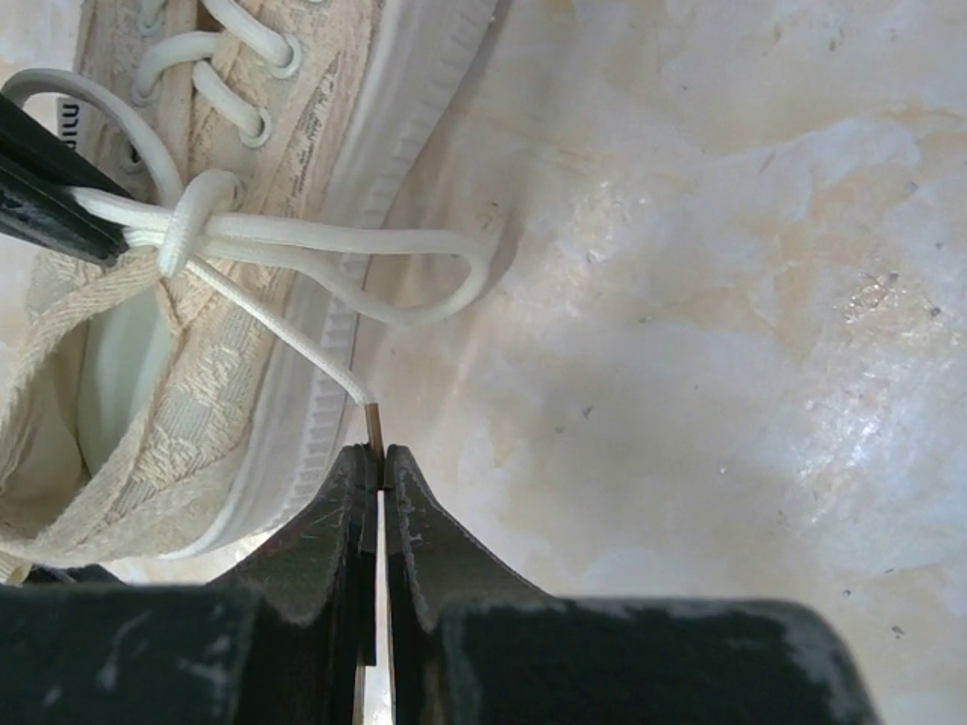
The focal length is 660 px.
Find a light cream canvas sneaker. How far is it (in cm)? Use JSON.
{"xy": [257, 109], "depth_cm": 13.8}
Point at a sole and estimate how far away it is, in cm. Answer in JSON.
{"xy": [431, 29], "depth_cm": 14.0}
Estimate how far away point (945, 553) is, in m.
0.14
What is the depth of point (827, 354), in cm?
14.7
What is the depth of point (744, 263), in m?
0.15
